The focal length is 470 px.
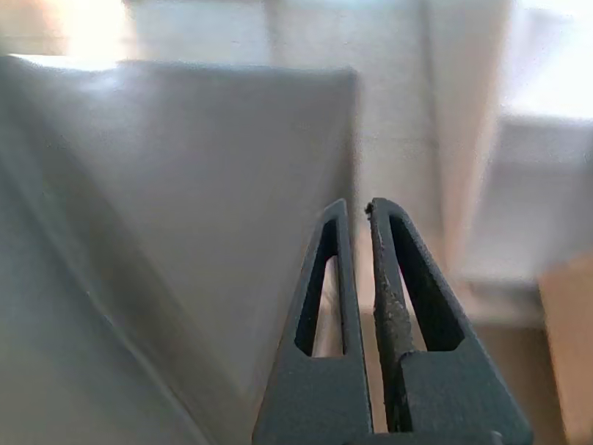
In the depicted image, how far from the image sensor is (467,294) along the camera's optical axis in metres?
0.926

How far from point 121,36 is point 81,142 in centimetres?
176.7

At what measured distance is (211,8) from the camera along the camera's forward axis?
2.090m

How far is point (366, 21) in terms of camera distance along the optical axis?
6.226 ft

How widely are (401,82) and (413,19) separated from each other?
0.514 m

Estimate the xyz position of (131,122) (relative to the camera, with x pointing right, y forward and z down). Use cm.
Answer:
(-13.9, 41.0, -8.4)

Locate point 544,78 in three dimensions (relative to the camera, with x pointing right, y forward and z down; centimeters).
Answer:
(32.7, 60.2, -18.8)

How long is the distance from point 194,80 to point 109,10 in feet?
6.587

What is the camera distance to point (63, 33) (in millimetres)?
1989

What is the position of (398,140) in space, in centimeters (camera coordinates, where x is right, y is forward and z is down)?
(29.1, 132.1, -22.9)

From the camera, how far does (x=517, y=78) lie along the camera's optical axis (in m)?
0.575

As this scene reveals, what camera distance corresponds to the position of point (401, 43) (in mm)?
1740

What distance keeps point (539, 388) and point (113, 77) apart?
0.800 metres

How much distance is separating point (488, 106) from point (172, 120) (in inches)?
15.67

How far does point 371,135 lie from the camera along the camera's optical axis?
134.7 cm

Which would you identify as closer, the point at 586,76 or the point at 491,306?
the point at 586,76

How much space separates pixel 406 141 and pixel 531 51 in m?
0.750

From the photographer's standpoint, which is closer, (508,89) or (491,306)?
(508,89)

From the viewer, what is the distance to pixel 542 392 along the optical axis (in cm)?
78.1

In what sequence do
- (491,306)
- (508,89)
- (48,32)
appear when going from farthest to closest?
(48,32) → (491,306) → (508,89)

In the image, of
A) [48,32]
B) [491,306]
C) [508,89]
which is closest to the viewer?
[508,89]

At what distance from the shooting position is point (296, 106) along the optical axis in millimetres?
418
